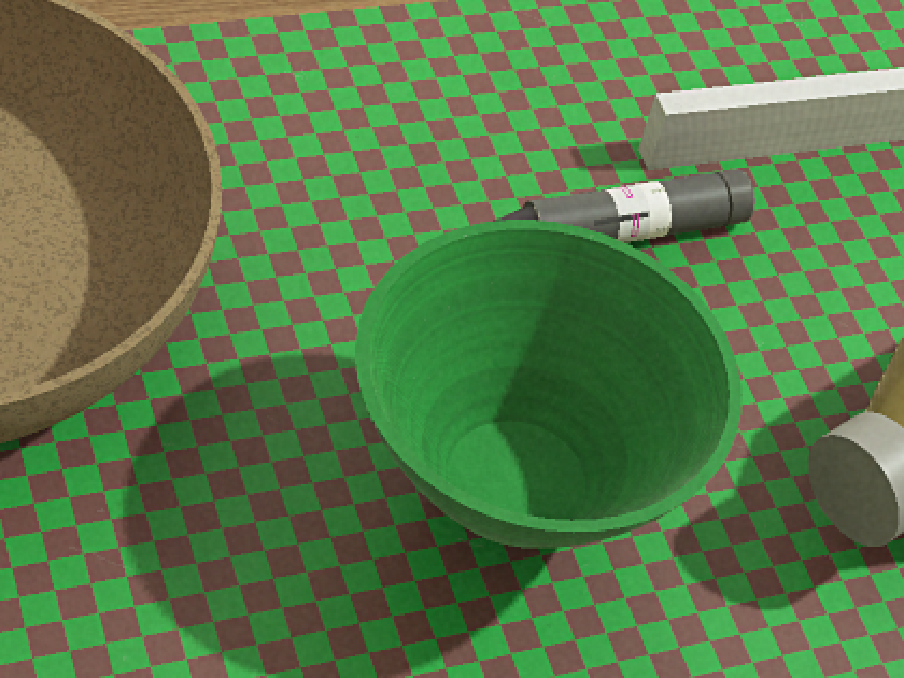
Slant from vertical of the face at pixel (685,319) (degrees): 21
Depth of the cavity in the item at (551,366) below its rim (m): 0.044
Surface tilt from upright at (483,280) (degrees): 27
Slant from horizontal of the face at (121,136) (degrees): 52
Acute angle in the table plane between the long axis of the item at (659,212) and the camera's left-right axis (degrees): 19
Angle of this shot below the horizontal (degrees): 50
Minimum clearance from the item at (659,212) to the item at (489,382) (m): 0.041
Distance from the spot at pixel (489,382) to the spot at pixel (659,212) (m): 0.080
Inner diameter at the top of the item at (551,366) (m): 0.085
